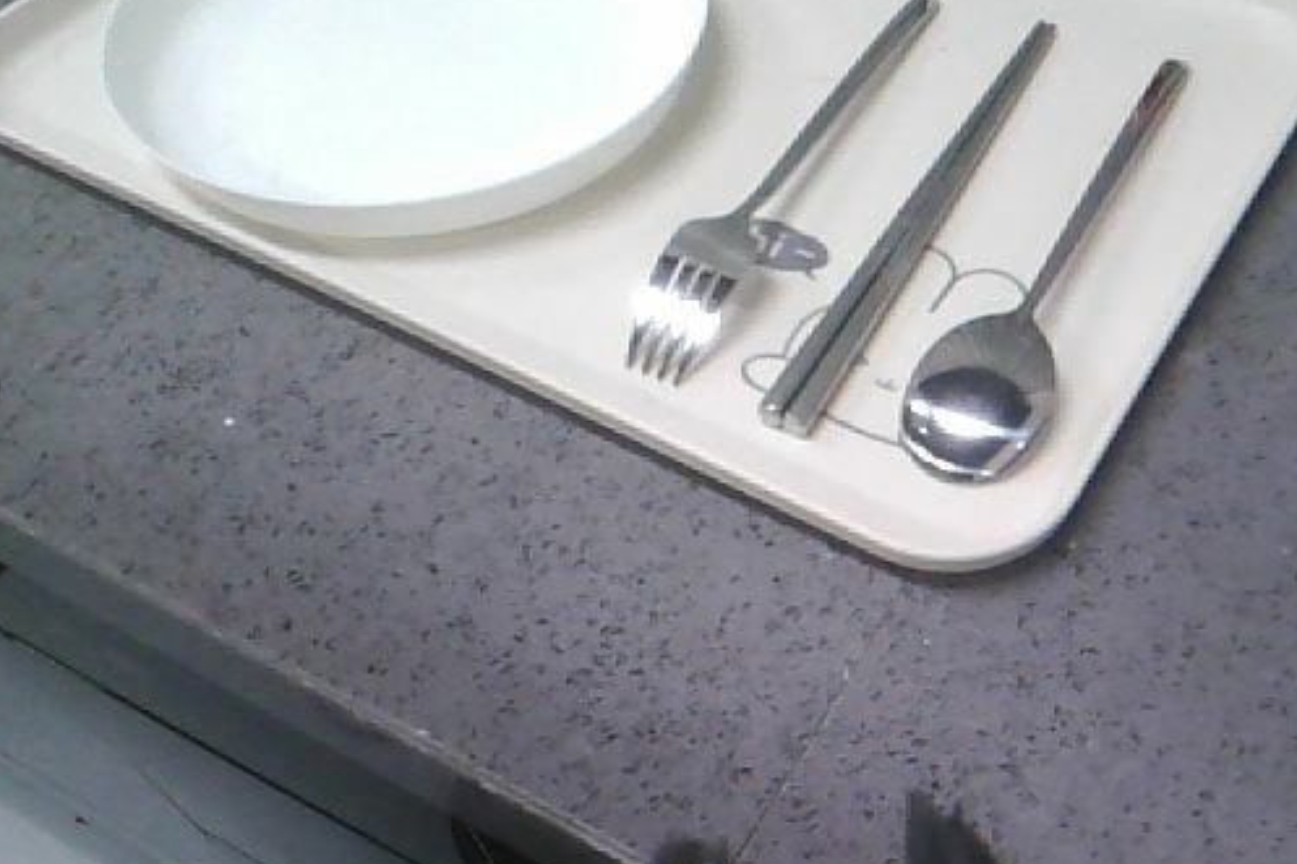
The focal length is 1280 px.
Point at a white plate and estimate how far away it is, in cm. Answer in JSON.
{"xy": [369, 110], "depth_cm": 39.6}
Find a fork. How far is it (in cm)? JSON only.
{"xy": [711, 254], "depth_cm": 34.8}
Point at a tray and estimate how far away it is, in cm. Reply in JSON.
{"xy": [525, 296], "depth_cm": 35.8}
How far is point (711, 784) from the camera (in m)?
0.28
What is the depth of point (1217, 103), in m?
0.40
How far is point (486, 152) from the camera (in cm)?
38.4
